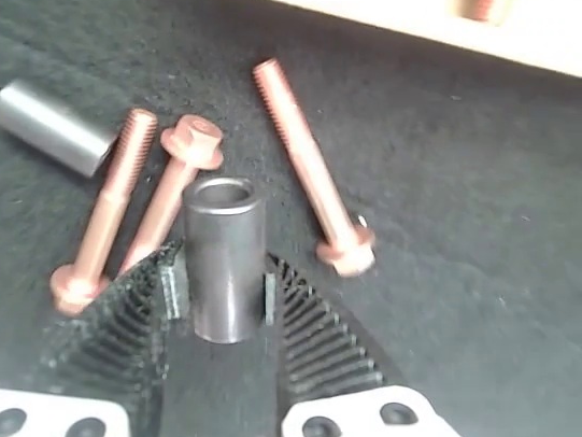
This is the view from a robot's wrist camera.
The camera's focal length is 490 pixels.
<question>Set the gripper width for the dark steel sleeve located at 222,256: how wide is it? (in millimeters) Use a full sentence.</question>
<answer>Measured across, the dark steel sleeve located at 222,256 comes to 20 mm.</answer>
<question>i need the depth for the dark steel sleeve located at 222,256
(in millimeters) Use a full sentence.</question>
<answer>The picture puts the dark steel sleeve located at 222,256 at a depth of 118 mm.</answer>
<question>What is the true length of the dark steel sleeve located at 222,256, not its size in pixels? (in millimeters) Use a full sentence.</question>
<answer>Based on the photo, the length of the dark steel sleeve located at 222,256 is estimated at 43 mm.</answer>
<question>How much distance lies between the dark steel sleeve located at 222,256 and the loose sleeve located at 50,126, point to point? (in millimeters) Use a full sentence.</question>
<answer>The distance separating the dark steel sleeve located at 222,256 and the loose sleeve located at 50,126 is roughly 74 mm.</answer>
